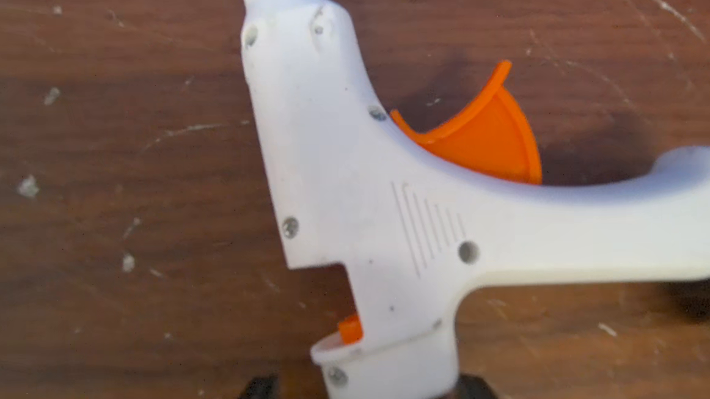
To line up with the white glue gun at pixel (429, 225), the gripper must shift right.
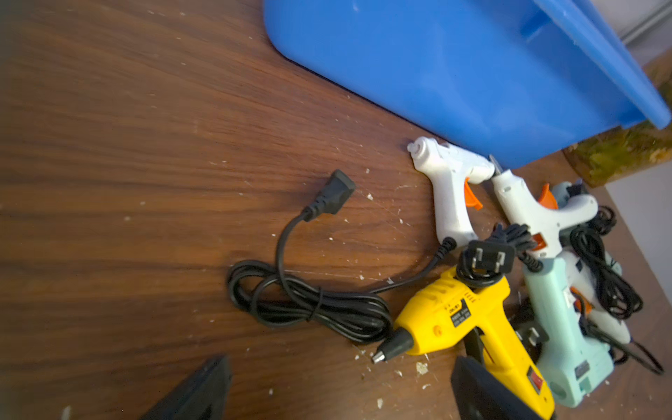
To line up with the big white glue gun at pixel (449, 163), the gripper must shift right.
